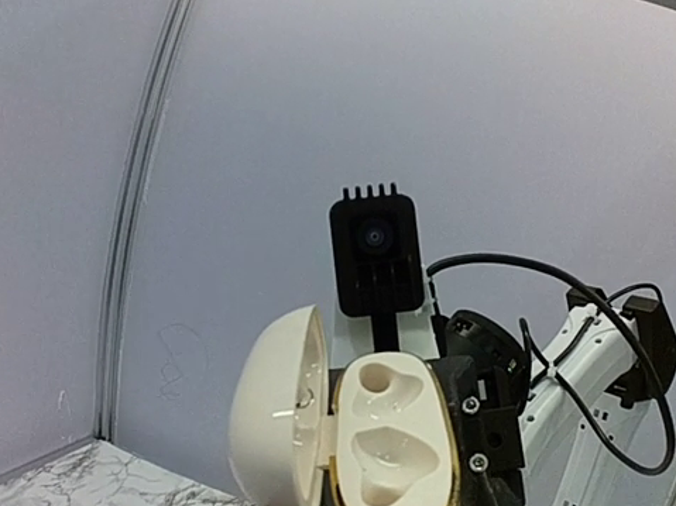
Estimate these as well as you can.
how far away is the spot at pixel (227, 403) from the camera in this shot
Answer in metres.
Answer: roughly 0.760 m
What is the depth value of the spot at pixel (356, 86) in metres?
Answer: roughly 0.712 m
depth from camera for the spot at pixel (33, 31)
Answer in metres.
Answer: roughly 0.520 m
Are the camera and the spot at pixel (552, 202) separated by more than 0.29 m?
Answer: yes
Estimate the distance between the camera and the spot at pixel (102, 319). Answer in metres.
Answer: roughly 0.795 m
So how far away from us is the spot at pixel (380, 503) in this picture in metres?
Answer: roughly 0.074 m
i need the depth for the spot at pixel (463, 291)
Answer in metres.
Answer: roughly 0.666 m
